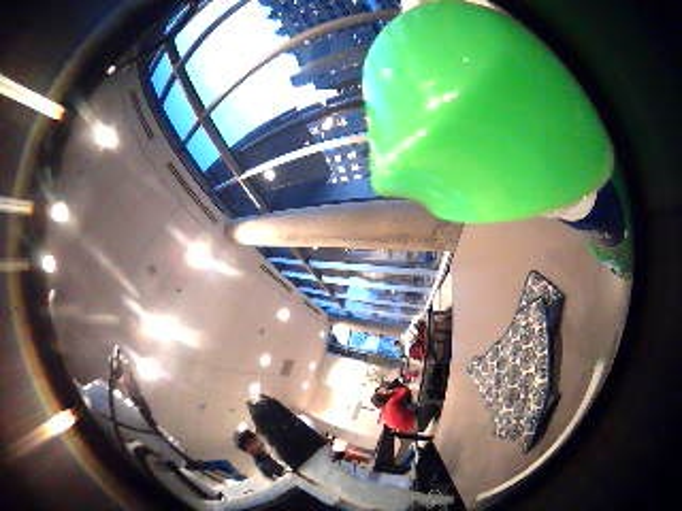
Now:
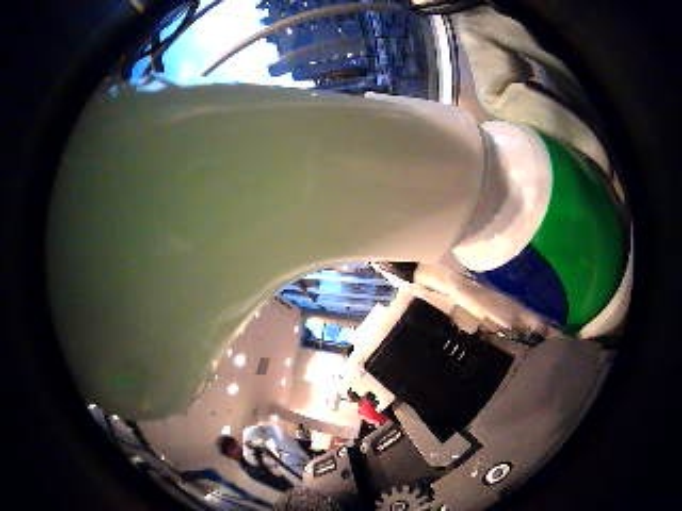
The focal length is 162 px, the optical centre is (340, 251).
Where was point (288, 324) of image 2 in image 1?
[315, 329]
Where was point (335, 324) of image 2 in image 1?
[361, 331]
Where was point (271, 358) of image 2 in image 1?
[296, 361]
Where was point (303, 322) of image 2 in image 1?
[329, 328]
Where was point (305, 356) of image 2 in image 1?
[330, 362]
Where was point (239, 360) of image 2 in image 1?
[264, 360]
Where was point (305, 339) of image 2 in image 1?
[331, 345]
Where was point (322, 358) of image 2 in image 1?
[346, 365]
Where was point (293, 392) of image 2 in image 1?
[314, 396]
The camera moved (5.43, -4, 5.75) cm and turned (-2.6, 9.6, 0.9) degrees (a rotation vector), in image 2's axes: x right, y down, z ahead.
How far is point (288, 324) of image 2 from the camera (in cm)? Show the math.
Same point in image 1: (315, 329)
Lens distortion: small
With the camera's turn undone = (315, 329) rotated by (2.6, -9.6, -0.9) degrees = (288, 324)
Parallax in x = 288 − 288 = 0 px, too small to triangulate
Depth ≈ 566.7 cm
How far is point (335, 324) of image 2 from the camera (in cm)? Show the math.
Same point in image 1: (361, 331)
Lens distortion: small
With the camera's turn undone = (361, 331) rotated by (2.6, -9.6, -0.9) degrees = (335, 321)
Parallax in y = 321 − 324 = -3 px, too small to triangulate
Depth ≈ 597.8 cm
